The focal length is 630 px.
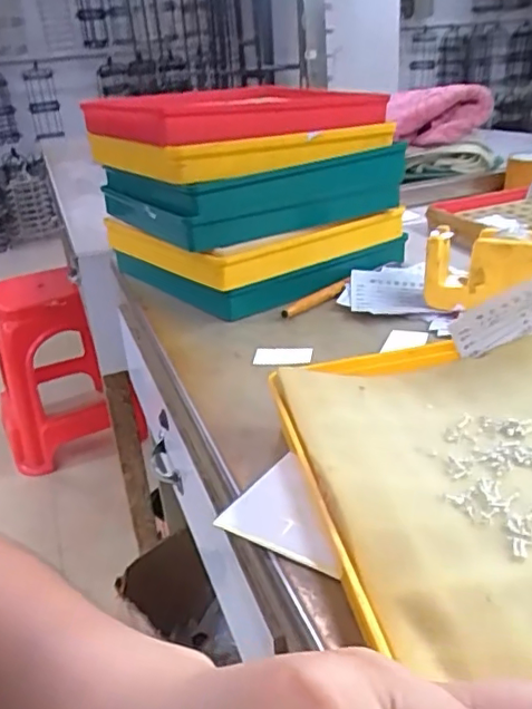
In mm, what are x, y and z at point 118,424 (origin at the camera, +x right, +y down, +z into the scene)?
(-241, 114, 1027)

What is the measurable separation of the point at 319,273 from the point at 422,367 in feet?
0.897

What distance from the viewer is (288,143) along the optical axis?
646mm

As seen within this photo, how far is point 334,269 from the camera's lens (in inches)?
27.93

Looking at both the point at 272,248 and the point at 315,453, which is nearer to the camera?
the point at 315,453

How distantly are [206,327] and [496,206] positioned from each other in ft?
1.599

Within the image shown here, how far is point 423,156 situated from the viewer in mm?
1069

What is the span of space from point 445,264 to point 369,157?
15.4 centimetres

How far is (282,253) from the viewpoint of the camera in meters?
0.649

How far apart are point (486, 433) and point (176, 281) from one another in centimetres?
41.4

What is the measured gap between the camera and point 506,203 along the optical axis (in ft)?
2.907

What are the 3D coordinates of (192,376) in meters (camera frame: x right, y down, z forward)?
(-0.064, 0.019, 0.546)

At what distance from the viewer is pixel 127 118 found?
65.8 cm

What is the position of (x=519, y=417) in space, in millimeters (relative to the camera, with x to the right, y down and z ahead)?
(153, 38, 383)

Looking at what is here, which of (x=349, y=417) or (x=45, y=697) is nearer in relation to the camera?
(x=45, y=697)

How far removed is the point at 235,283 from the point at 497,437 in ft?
1.072

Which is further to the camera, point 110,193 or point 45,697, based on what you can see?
point 110,193

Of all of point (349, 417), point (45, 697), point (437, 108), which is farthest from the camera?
point (437, 108)

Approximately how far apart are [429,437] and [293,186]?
0.355 m

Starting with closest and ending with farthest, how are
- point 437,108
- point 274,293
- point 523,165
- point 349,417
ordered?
point 349,417 → point 274,293 → point 523,165 → point 437,108

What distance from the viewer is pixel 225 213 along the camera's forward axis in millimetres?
629

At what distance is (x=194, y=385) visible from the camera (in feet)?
1.751

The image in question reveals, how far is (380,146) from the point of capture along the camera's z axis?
0.691m
